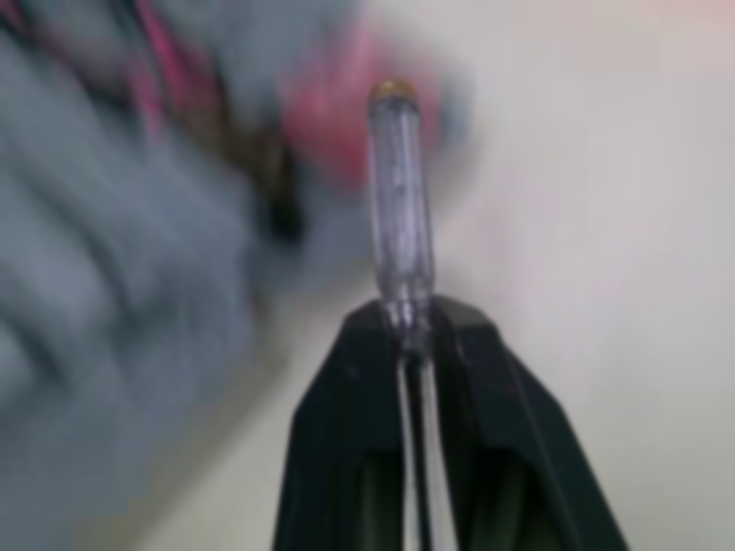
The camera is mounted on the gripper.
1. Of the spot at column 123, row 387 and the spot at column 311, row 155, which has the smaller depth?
The spot at column 123, row 387.
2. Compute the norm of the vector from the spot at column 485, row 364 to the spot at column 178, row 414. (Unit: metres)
About 0.099m.
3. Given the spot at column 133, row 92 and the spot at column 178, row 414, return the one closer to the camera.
The spot at column 178, row 414.
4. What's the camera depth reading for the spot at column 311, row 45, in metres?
About 0.199m.
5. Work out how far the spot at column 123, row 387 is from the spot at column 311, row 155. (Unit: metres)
About 0.103m.
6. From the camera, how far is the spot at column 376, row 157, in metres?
About 0.104m.
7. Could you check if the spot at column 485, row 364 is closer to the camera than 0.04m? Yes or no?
No.
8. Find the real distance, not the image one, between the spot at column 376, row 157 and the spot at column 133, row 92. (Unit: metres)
About 0.122m.
